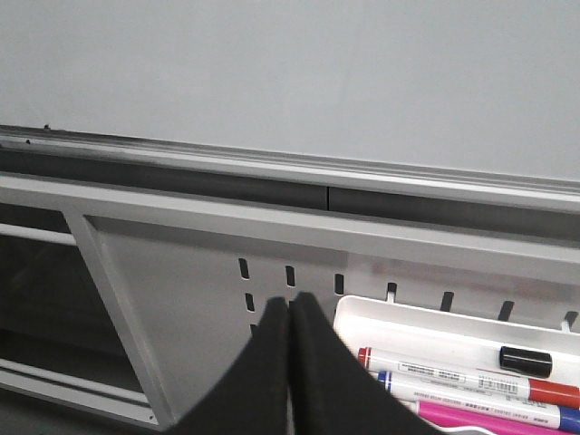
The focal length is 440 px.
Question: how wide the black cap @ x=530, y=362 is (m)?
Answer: ~0.018 metres.

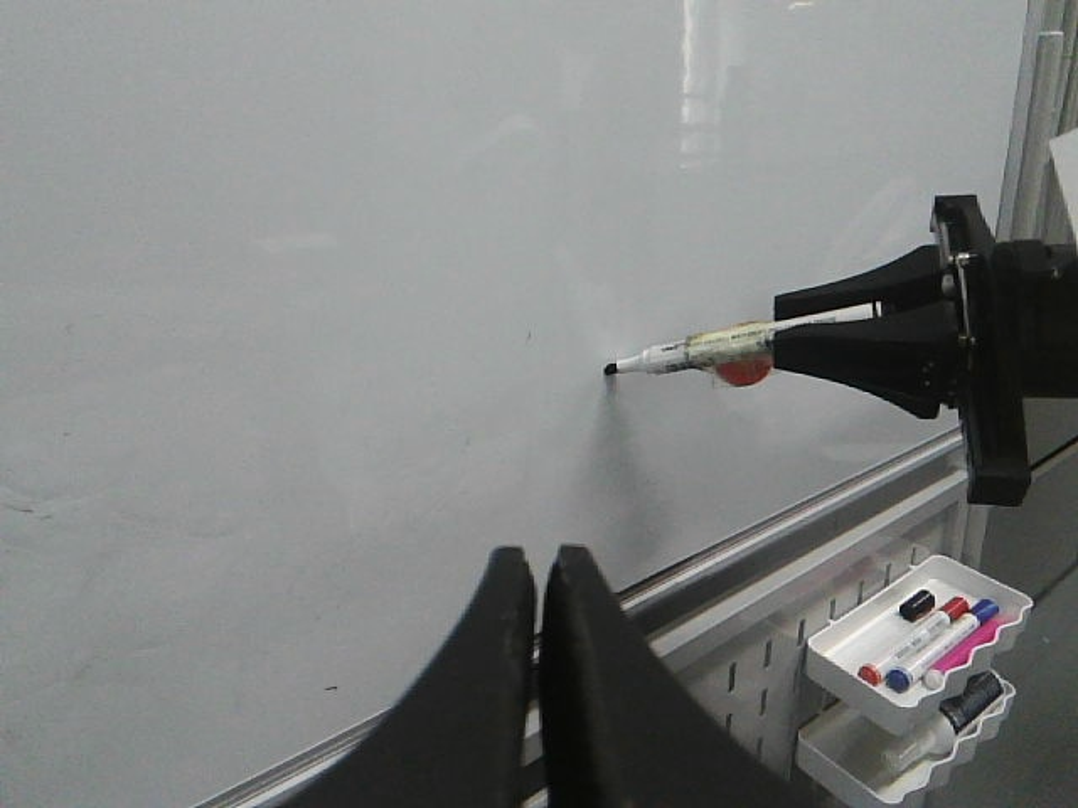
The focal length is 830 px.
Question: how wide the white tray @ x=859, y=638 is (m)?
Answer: ~0.099 metres.

